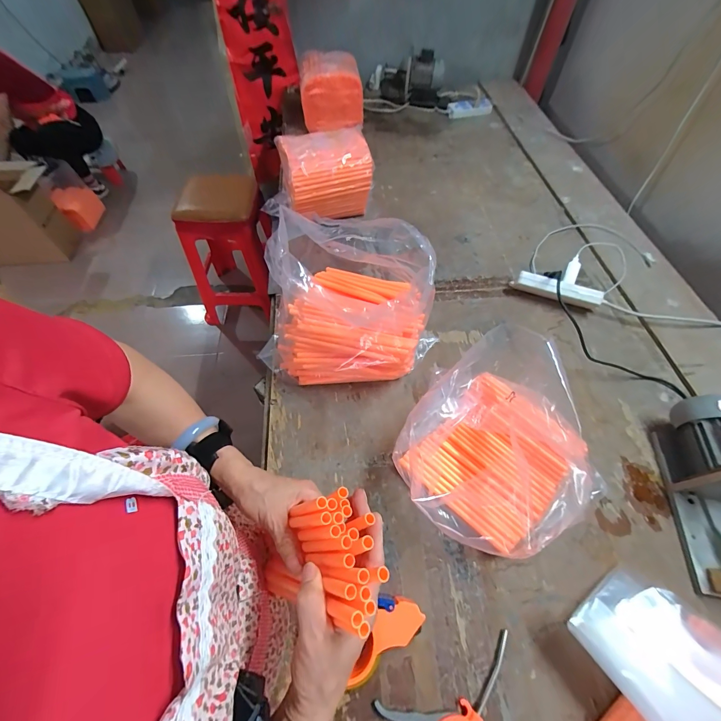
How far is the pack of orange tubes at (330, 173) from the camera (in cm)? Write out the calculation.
Opposite edges: (280, 167), (373, 167)
Real size ≈ 25.0 cm
Apparent size = 373 - 280 = 93 px
Focal length ≈ 330 px
Distance from the camera = focal length * real size / apparent size = 330 * 25.0 / 93 = 88.7 cm
